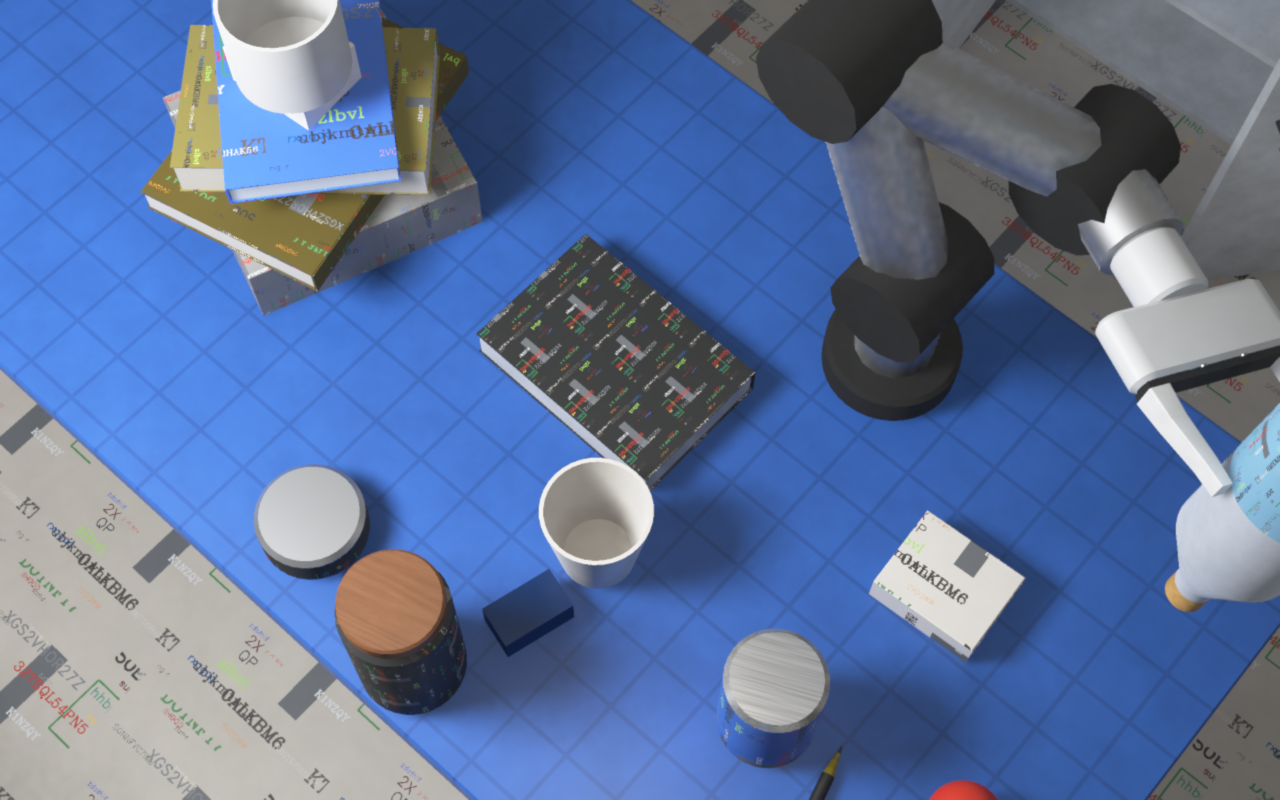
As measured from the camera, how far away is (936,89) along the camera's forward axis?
1.180 metres

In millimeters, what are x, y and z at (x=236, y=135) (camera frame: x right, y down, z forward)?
(-310, -203, 1381)

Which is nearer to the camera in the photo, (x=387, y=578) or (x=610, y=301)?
(x=387, y=578)

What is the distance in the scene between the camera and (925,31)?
1.162 meters

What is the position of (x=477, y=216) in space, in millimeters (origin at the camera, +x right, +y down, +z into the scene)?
(-136, -154, 1505)

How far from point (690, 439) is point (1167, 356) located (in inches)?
15.17

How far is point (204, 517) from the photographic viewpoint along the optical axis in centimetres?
140.3

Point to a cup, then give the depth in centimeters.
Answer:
[596,520], 140.0 centimeters

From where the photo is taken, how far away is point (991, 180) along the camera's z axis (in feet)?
7.566

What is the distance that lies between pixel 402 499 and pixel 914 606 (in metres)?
0.404

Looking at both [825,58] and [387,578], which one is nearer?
[825,58]

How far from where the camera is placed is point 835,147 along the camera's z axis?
3.997 feet

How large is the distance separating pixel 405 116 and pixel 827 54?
414mm

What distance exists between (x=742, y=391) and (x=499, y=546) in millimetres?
230

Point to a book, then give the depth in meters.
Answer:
[615,361], 1.429 meters

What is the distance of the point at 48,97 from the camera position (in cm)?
156.8

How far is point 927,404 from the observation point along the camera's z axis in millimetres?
1424

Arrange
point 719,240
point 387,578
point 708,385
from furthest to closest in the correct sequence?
point 719,240 → point 708,385 → point 387,578

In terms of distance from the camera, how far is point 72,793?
196.5cm
